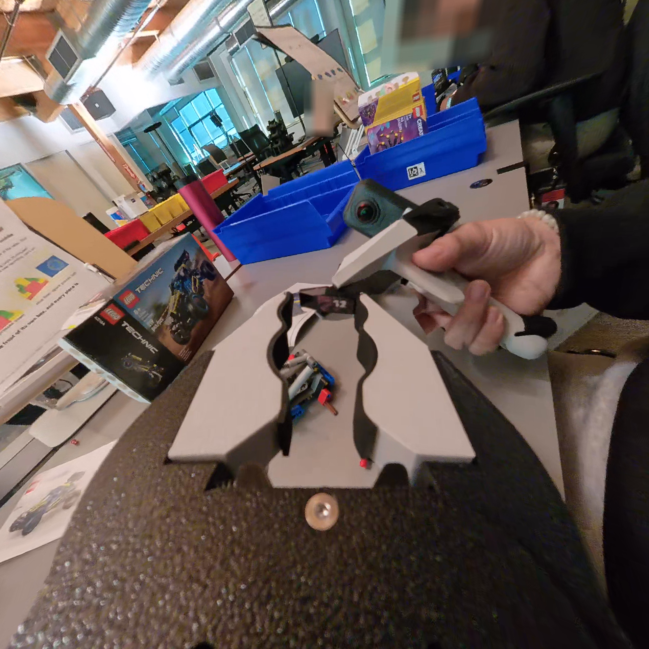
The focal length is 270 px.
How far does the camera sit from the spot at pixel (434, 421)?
7.1 cm
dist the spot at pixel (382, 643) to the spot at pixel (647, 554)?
19.5 cm
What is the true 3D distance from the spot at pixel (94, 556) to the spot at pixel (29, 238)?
56.6 cm
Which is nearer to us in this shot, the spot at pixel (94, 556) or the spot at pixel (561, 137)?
The spot at pixel (94, 556)
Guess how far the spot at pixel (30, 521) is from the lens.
30.9 cm
